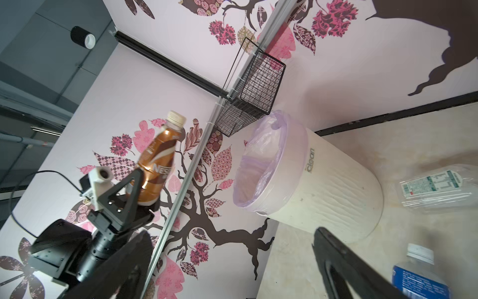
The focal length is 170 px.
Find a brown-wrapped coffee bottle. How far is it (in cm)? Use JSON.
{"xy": [157, 160], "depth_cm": 30.0}
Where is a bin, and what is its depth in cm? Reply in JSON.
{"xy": [323, 186], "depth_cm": 35.0}
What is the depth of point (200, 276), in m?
0.692
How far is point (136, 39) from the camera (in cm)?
69.6
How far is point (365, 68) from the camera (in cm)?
42.2
